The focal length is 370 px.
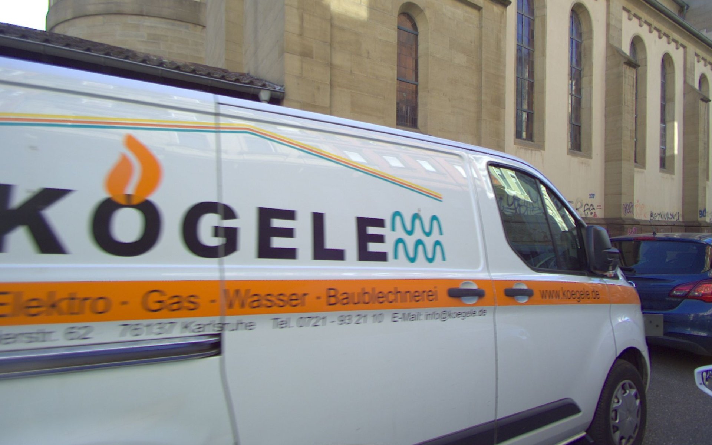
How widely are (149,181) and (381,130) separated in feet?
2.76

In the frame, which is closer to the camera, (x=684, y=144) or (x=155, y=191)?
(x=155, y=191)

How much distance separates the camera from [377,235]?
1.51 meters

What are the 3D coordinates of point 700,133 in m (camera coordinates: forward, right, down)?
(14.67, 13.72, -3.55)

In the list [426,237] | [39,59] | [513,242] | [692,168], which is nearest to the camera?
[39,59]

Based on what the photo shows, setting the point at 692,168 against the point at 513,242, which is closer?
the point at 513,242

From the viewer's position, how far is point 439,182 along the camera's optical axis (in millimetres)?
1669

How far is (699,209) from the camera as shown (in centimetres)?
1473

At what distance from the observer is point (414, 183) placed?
1467 millimetres

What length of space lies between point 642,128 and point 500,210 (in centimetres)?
1510

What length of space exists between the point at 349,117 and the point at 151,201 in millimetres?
750

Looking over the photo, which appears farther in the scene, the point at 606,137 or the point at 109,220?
the point at 606,137

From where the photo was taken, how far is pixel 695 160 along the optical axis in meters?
14.5

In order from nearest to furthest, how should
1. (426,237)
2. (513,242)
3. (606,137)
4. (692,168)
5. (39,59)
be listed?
(39,59) → (426,237) → (513,242) → (606,137) → (692,168)

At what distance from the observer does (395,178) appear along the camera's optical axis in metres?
1.47

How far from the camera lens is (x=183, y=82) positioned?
4.04 feet

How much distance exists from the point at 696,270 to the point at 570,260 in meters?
2.73

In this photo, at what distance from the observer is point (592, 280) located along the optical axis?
227cm

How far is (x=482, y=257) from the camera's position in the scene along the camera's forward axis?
179 cm

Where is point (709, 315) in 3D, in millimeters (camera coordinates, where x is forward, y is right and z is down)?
(3678, 3538, 874)

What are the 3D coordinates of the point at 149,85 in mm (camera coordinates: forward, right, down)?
(1025, -586, -378)

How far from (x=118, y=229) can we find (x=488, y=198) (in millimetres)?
1622

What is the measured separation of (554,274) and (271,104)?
1.75 m
